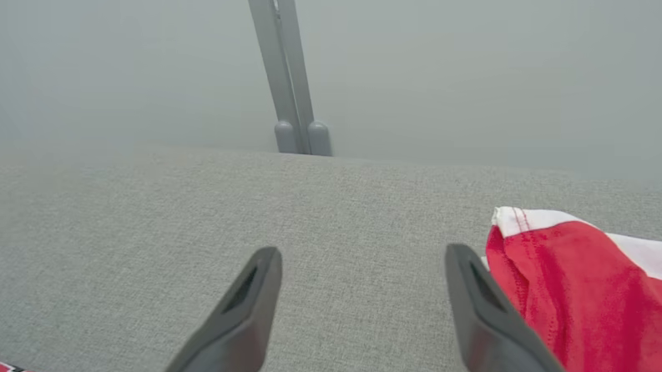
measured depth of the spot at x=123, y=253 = 34.6 cm
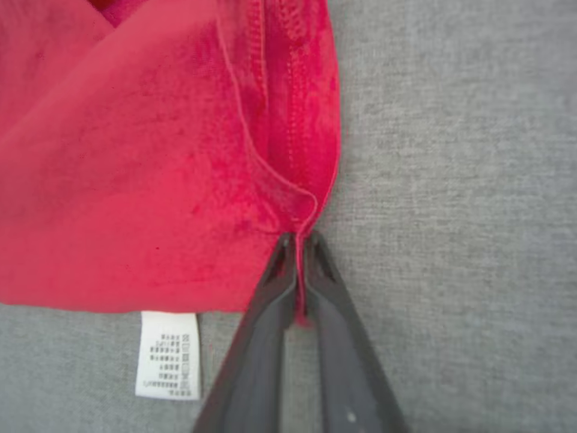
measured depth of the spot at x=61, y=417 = 12.7 cm
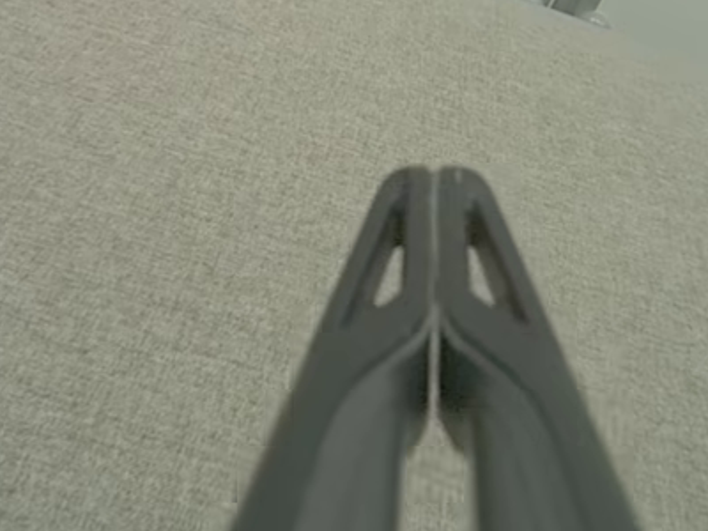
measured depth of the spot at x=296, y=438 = 7.1 cm
